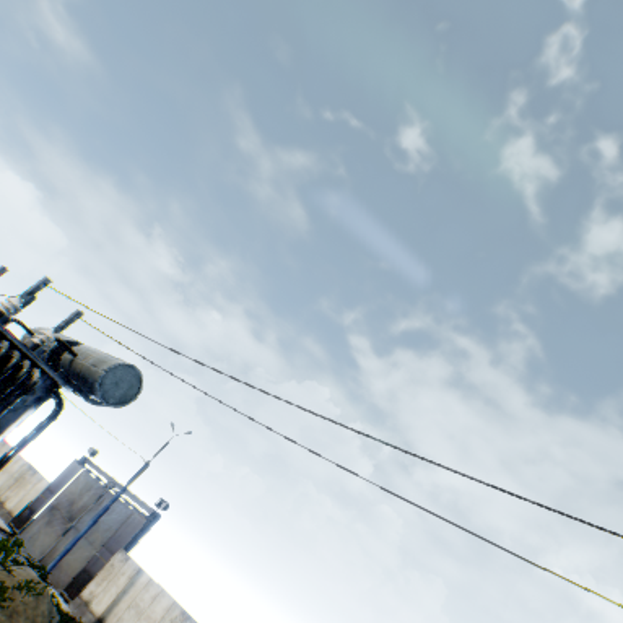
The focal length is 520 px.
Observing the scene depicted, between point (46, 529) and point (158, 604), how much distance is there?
1275cm

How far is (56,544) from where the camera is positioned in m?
33.2

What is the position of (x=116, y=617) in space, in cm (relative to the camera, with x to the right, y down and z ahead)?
(-961, 1548, 2655)

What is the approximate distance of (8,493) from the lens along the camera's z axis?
130ft

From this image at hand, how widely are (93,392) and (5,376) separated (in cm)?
131

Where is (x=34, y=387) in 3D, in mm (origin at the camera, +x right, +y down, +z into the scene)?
(-4367, 1284, 8848)

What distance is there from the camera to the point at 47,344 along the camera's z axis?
29.8 feet

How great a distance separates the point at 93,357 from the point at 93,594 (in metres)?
24.6

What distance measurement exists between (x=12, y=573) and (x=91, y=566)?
9023 millimetres

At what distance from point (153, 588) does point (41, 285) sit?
23365 mm

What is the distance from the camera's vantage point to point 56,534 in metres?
33.9

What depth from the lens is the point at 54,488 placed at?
3755 centimetres

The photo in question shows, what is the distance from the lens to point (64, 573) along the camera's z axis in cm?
3089

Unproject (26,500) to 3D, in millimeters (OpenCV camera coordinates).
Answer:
(-19455, 13334, 37880)

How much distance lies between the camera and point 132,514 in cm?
3188

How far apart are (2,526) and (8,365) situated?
1334 inches

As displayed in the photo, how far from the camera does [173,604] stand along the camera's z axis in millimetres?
25511

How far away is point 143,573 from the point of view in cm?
2787
